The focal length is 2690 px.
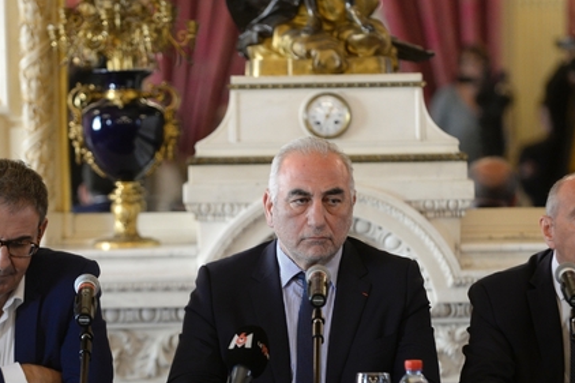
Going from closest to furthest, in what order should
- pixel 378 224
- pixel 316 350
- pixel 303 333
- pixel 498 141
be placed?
1. pixel 316 350
2. pixel 303 333
3. pixel 378 224
4. pixel 498 141

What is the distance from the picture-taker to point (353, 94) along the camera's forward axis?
1248 cm

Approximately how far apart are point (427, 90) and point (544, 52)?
652mm

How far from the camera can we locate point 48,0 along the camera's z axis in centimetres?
1389

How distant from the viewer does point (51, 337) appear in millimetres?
7210

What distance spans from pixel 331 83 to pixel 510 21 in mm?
2148

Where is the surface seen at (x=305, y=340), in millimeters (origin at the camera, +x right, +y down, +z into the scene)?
(49, 398, 7196)

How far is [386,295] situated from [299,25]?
230 inches

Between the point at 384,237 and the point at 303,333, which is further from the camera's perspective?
the point at 384,237

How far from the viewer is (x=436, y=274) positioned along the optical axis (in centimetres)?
1170

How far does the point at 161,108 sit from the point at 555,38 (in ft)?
7.35

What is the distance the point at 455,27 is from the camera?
1436cm

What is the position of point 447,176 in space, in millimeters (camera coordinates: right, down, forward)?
(727, -68, 12210)

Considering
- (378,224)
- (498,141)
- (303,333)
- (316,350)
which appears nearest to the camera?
(316,350)

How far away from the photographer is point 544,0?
562 inches

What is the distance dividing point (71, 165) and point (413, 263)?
272 inches

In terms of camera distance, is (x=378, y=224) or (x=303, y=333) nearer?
(x=303, y=333)

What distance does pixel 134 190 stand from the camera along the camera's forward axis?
1348cm

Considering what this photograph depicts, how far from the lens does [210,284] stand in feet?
24.4

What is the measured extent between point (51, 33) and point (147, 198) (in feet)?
4.40

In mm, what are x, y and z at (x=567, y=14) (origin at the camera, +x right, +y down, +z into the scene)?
(1479, -935, 14208)

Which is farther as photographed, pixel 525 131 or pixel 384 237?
pixel 525 131

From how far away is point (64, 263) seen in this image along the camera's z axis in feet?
24.6
